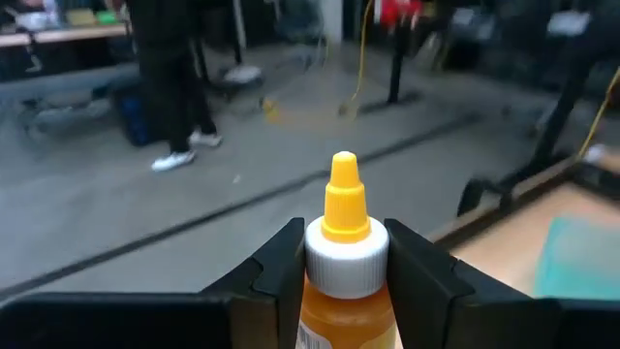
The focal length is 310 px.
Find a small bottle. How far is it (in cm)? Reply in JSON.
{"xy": [347, 321], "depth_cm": 9.1}
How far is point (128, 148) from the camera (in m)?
2.489
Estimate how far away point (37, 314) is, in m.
0.036
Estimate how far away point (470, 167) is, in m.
2.088
